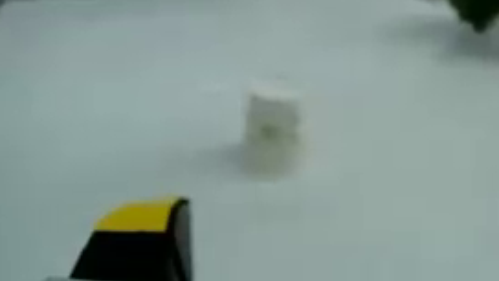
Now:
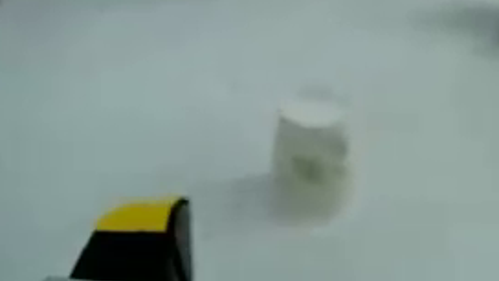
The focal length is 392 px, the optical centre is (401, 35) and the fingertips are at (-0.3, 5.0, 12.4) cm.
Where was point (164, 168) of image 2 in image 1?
[149, 171]
